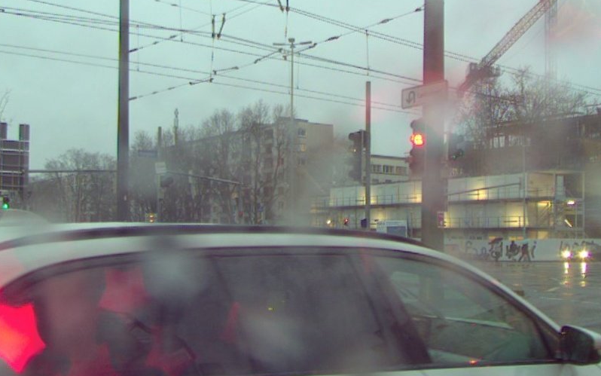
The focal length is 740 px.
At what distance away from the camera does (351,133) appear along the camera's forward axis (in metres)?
16.2

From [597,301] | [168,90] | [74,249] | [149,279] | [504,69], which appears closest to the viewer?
[74,249]

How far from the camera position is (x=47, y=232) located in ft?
7.07

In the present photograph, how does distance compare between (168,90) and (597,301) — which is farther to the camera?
(168,90)

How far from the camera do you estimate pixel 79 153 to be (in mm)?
2411

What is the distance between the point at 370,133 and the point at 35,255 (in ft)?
46.5

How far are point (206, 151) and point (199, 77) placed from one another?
2246 mm

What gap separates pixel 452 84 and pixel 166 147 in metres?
10.8

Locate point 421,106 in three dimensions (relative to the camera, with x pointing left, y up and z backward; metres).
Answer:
(-2.37, 1.57, -15.71)

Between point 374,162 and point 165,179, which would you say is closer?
point 374,162

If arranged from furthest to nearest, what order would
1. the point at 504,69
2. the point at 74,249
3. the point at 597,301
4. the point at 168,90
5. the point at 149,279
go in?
1. the point at 168,90
2. the point at 504,69
3. the point at 597,301
4. the point at 149,279
5. the point at 74,249

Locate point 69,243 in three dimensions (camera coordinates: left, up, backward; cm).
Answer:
(69, -16, -213)

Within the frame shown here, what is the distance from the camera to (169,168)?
2351 centimetres

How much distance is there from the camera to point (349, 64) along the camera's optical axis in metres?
15.9

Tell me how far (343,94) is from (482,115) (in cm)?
275

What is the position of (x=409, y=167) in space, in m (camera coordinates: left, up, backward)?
(-2.17, 0.38, -15.88)

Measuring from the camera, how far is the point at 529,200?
80.3 m

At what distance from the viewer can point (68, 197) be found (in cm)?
228

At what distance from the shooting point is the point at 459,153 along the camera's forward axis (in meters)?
15.7

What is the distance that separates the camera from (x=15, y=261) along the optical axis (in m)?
1.98

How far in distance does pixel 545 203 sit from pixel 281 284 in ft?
275

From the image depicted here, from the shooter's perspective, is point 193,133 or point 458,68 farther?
point 193,133

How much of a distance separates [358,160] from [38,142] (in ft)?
48.7
